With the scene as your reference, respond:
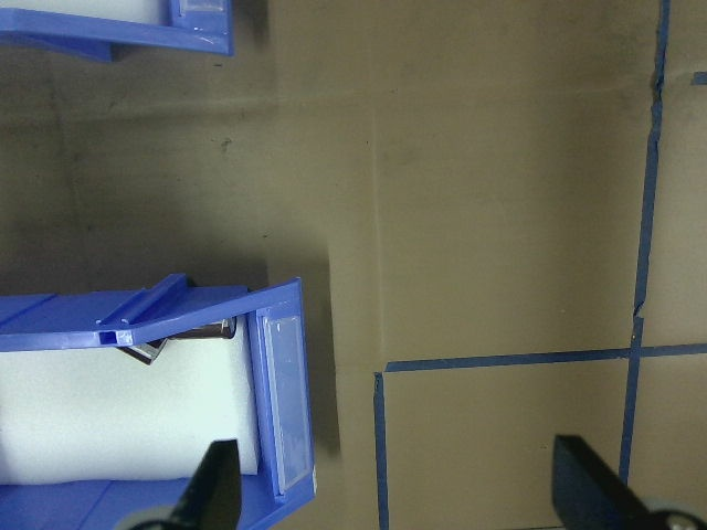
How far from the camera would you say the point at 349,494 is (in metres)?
0.497

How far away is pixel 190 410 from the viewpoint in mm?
415

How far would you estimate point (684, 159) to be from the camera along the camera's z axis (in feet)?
1.376

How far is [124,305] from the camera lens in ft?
1.138

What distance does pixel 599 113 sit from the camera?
1.345 ft

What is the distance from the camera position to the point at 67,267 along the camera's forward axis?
43.8 centimetres

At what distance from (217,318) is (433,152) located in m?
0.214

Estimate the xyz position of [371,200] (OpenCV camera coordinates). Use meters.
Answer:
(0.011, -0.053, 0.426)

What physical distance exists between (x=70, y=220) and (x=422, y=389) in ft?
1.117

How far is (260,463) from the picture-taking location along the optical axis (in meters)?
0.431

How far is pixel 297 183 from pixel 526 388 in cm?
27.8

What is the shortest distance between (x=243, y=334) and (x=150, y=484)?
0.158 m

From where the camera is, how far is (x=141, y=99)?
404 mm

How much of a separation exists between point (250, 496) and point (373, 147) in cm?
29.6

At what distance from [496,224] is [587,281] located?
0.097m

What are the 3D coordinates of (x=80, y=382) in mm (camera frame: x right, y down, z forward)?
(-223, 95, 408)

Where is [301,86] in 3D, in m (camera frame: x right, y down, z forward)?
(-0.045, -0.140, 0.403)

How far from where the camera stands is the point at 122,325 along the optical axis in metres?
0.319
